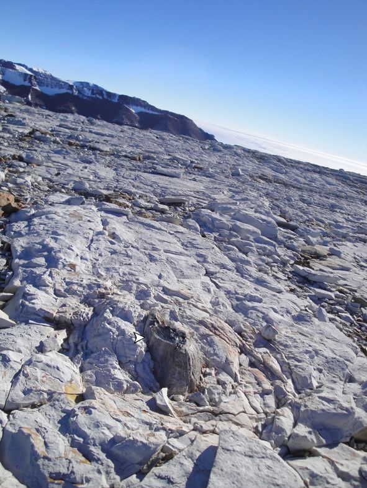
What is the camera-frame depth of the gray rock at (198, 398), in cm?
235.9
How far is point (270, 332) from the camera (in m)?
3.170
